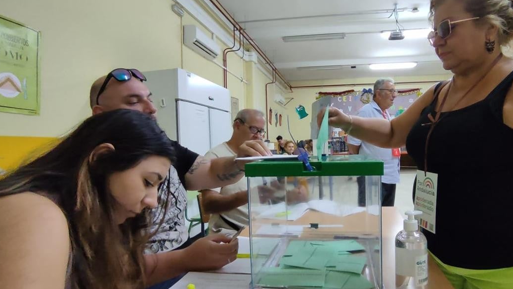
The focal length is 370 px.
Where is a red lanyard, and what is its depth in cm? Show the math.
Position in the image: (442, 104)
Endpoints: (423, 170), (500, 53)
Size in the image = sqrt((500 - 423)**2 + (170 - 53)**2) = 140 px
Actual size ~ 37.2 cm
Distance = focal length * actual size / size in the image = 370 * 37.2 / 140 = 98.3 cm
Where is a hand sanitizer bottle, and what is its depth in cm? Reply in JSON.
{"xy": [411, 261], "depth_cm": 75.7}
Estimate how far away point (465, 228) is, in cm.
86.1
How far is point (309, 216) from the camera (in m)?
1.05
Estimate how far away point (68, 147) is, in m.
0.77
